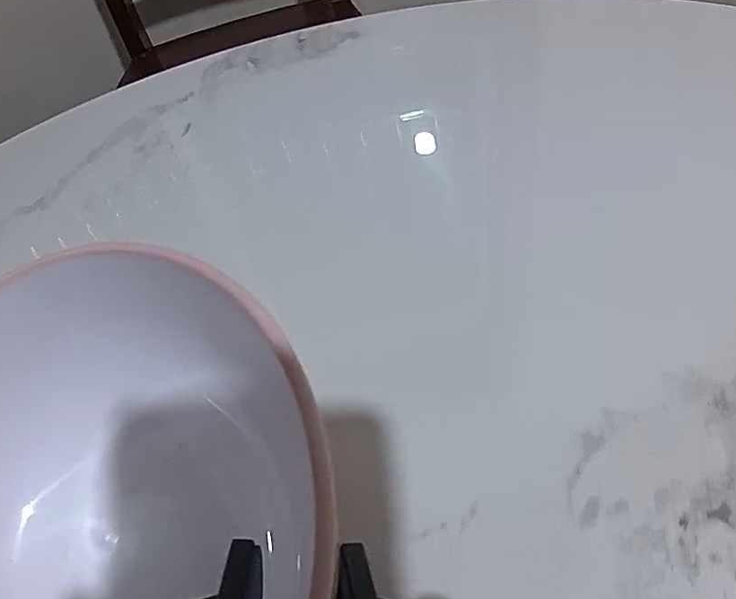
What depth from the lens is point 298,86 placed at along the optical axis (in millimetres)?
316

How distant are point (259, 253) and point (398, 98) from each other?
0.411ft

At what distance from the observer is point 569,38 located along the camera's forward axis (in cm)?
31.6

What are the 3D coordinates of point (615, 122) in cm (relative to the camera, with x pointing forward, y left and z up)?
(25.8, -12.9, 9.7)

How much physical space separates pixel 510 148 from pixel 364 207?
0.08 metres

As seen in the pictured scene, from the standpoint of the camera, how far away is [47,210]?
296 millimetres

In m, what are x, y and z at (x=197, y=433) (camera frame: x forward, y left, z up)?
(0.156, 0.051, -0.039)

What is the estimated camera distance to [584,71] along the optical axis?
0.29m

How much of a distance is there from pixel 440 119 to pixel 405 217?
0.242 feet

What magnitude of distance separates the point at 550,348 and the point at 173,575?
14.6 centimetres

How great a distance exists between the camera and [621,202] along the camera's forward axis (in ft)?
0.73

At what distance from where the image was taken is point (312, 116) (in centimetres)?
29.3

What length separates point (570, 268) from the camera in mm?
206

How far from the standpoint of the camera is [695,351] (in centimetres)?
17.7

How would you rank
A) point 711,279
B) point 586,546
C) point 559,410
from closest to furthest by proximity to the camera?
point 586,546, point 559,410, point 711,279

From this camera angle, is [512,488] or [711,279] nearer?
[512,488]

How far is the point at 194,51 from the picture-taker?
728 millimetres

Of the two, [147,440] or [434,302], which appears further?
[434,302]

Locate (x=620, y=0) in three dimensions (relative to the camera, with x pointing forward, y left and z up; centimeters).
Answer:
(35.2, -20.0, 24.0)

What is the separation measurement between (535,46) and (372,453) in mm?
274

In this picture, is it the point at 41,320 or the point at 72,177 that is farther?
the point at 72,177

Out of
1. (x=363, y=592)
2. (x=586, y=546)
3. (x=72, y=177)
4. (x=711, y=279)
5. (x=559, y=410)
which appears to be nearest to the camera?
(x=363, y=592)

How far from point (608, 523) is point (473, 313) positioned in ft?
0.29
